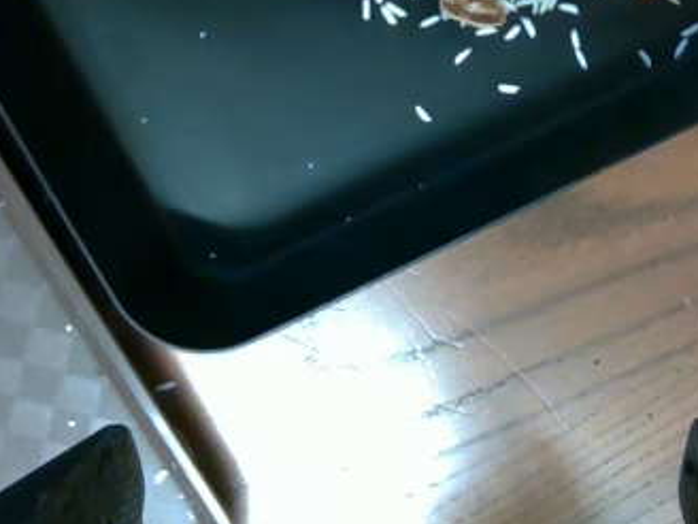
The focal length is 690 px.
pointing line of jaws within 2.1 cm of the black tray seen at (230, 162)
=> nope
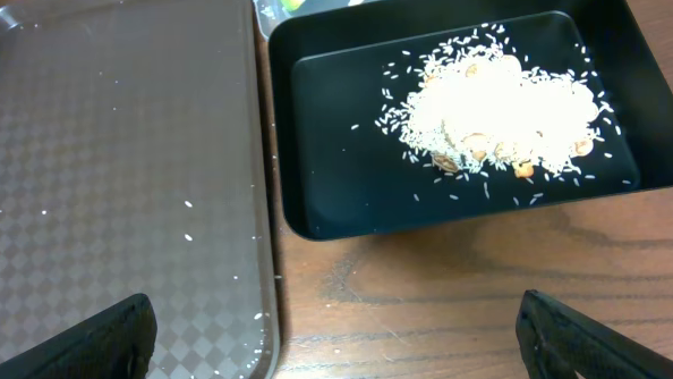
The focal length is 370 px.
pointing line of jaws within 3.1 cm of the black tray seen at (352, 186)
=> nope
